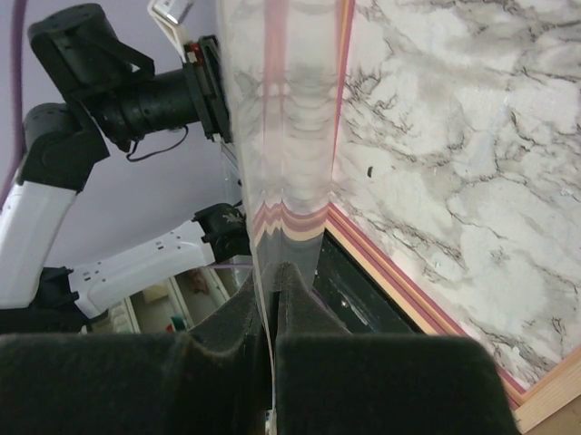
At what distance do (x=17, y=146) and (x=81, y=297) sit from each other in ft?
0.68

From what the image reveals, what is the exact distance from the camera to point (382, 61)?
0.32 meters

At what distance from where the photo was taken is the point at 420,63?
11.30 inches

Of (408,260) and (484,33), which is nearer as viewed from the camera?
(484,33)

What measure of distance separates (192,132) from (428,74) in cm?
58.8

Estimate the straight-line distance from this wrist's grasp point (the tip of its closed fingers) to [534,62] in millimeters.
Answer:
204

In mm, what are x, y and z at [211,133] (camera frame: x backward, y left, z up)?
(-368, 84, 89)

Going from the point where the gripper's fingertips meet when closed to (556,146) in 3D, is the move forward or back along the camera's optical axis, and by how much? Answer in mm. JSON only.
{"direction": "forward", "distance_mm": 71}

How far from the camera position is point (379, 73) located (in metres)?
0.33

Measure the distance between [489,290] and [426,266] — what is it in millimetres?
69

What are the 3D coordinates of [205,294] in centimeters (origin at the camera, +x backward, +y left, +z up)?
(-289.3, 70.8, -60.7)

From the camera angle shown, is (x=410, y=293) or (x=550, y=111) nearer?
(x=550, y=111)

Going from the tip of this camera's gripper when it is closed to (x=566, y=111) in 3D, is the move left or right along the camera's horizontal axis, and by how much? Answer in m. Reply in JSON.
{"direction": "right", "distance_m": 0.169}

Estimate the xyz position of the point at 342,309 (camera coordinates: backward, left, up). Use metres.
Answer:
(-0.548, -0.077, -0.139)

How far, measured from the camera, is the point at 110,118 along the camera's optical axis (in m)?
0.36

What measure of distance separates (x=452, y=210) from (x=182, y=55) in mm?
288

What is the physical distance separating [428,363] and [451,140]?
29.0 centimetres

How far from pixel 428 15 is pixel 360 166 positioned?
0.542 feet

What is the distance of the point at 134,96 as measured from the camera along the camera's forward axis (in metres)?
0.36

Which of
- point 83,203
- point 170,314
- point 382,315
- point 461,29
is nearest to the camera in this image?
point 461,29

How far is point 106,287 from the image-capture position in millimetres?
481

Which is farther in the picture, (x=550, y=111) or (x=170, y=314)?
(x=170, y=314)

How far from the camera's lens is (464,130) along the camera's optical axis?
0.27 meters

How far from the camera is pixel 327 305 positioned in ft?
1.93

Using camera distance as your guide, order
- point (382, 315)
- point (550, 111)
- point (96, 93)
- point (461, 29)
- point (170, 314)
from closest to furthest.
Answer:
point (550, 111), point (461, 29), point (96, 93), point (382, 315), point (170, 314)

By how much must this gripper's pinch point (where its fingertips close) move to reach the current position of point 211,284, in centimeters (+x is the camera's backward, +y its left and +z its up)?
(-263.1, 63.2, -48.5)

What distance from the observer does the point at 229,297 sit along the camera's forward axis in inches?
99.22
